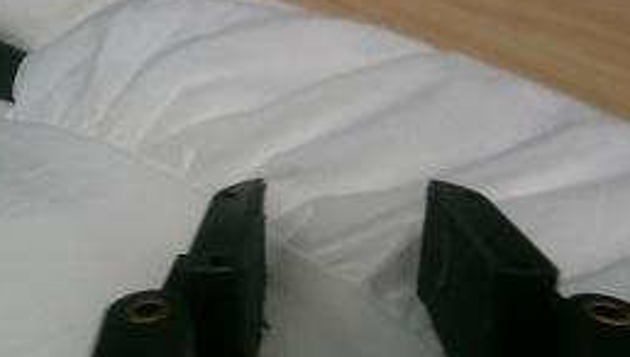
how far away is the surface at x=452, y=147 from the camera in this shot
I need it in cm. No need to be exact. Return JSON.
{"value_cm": 21}
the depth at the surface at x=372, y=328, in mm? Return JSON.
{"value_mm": 162}
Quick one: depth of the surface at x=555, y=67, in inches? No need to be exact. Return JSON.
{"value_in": 10}
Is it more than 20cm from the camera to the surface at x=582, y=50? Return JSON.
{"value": true}
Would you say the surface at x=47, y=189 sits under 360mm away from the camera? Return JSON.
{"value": true}
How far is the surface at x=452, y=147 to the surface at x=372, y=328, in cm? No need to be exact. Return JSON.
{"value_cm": 8}
